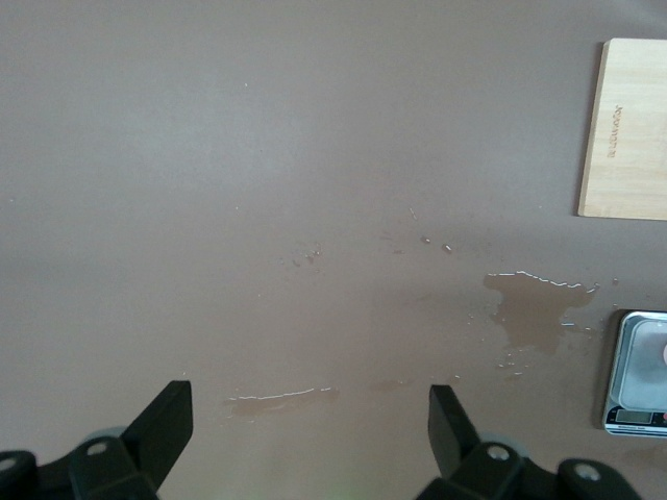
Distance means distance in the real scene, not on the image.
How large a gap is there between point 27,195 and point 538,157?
761mm

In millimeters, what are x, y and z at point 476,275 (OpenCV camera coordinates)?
(213, 32, 614)

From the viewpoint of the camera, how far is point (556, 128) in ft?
1.88

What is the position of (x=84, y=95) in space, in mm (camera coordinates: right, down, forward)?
(-364, -230, 578)

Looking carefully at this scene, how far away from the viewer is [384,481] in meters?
0.68

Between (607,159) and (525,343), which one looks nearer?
(607,159)

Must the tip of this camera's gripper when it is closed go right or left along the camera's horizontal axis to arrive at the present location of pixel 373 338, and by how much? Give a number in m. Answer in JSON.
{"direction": "right", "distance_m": 0.068}

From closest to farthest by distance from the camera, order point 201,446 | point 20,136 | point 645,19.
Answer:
point 645,19 < point 20,136 < point 201,446

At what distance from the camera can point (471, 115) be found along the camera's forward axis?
57.2 centimetres

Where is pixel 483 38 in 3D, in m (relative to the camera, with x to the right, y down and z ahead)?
(0.202, -0.299, 0.553)

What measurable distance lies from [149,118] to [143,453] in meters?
0.57

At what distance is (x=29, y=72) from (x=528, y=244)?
0.77 metres

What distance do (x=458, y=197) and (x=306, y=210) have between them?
224 mm

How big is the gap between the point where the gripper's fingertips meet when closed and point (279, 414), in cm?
54.6

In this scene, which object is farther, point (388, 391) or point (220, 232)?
point (388, 391)

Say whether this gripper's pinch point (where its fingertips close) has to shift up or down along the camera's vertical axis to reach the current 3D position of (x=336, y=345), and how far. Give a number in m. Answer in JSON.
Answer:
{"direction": "down", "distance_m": 0.082}

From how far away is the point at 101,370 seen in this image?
657 mm

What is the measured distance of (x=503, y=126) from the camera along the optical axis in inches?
22.58

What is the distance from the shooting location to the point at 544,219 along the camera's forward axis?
1.953 ft

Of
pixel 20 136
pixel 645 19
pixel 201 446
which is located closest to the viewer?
pixel 645 19

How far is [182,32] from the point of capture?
56.0cm

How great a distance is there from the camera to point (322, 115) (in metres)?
0.58

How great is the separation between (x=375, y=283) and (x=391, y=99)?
0.27 m

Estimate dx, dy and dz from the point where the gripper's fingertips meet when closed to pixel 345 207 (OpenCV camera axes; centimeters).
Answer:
(2.3, -13.1, 43.6)

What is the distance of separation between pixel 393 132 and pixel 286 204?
7.38 inches

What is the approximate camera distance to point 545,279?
612 millimetres

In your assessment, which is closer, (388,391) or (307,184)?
(307,184)
